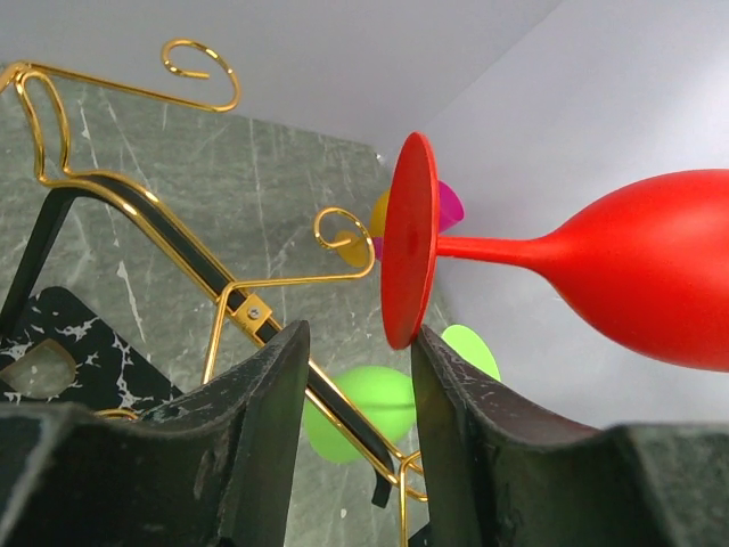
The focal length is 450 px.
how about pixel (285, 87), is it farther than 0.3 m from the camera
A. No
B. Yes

B

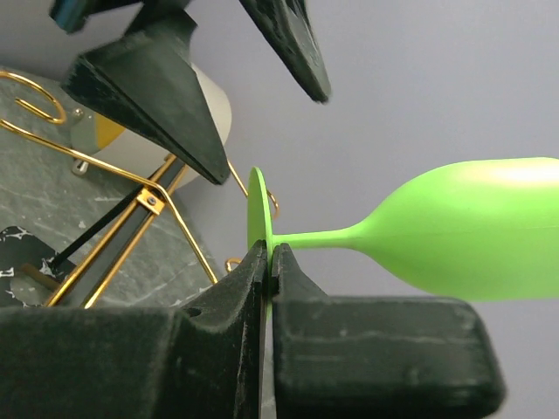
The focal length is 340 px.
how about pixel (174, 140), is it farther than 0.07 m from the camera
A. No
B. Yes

B

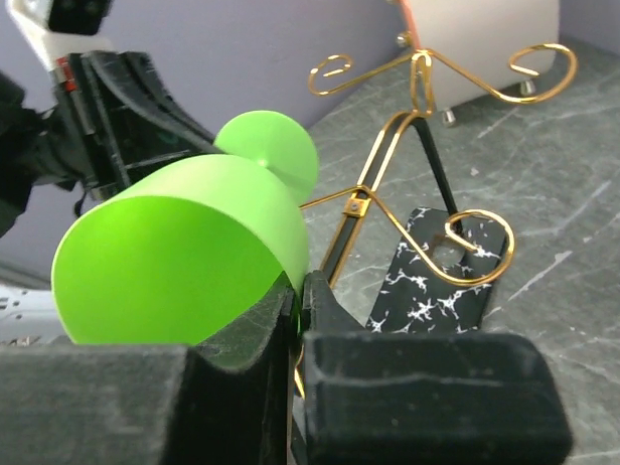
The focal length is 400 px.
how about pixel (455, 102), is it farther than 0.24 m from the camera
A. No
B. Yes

B

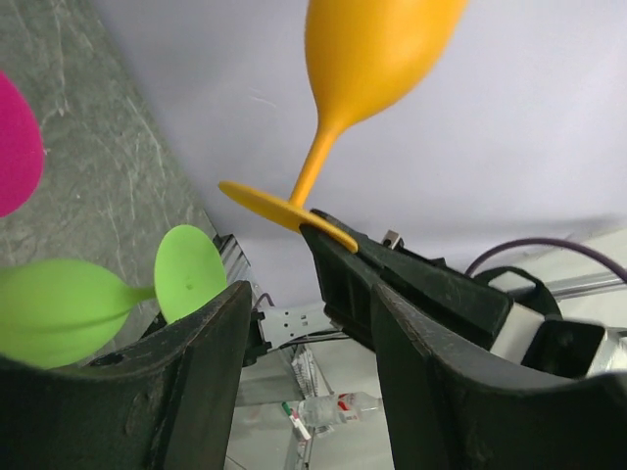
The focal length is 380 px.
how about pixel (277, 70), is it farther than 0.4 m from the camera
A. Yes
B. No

A

